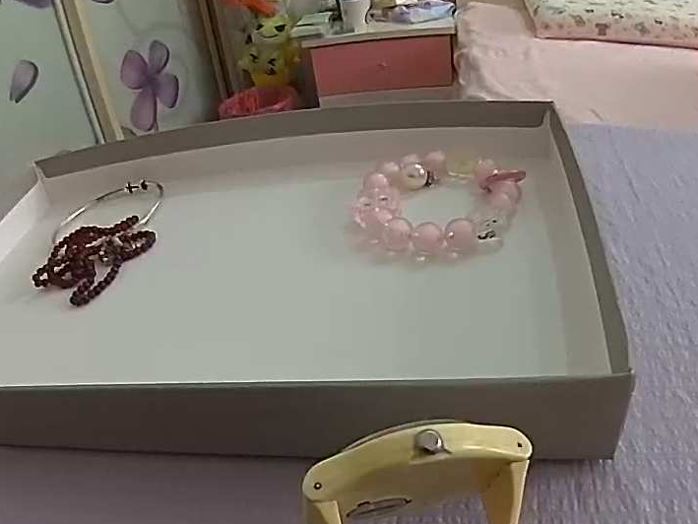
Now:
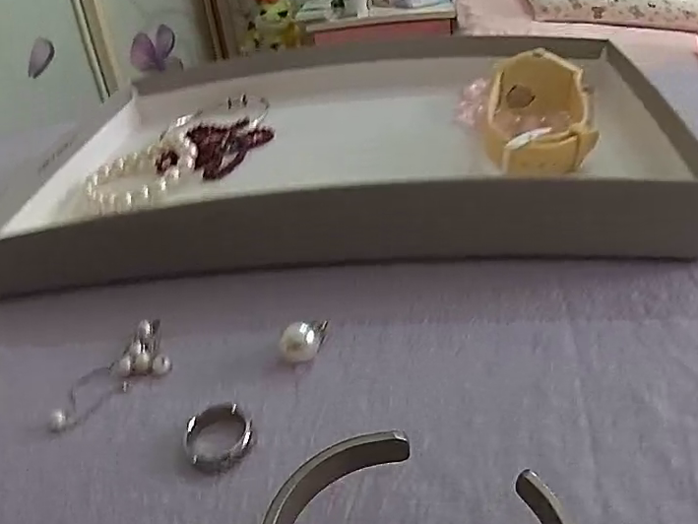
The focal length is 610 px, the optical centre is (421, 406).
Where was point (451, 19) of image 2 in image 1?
[451, 35]
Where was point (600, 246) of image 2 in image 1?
hidden
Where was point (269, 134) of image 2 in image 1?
[151, 238]
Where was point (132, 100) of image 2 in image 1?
[38, 183]
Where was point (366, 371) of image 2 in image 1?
out of view
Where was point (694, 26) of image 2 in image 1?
out of view
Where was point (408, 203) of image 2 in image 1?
[208, 407]
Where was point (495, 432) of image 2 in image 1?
out of view
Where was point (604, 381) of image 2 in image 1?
out of view
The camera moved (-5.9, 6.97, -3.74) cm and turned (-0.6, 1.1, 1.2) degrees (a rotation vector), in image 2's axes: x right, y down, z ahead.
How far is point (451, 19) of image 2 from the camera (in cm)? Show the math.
Match in image 1: (451, 35)
Lens distortion: too large to triangulate
Depth by eye ≈ 162.4 cm
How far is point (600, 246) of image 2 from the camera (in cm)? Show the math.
Match in image 1: hidden, so can't triangulate
Depth by eye ≈ 21.1 cm
